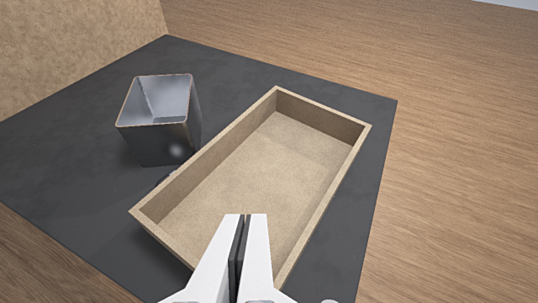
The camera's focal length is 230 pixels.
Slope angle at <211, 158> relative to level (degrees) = 90
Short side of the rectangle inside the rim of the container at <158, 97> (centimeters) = 10
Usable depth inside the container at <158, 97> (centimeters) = 10
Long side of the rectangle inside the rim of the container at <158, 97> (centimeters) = 13
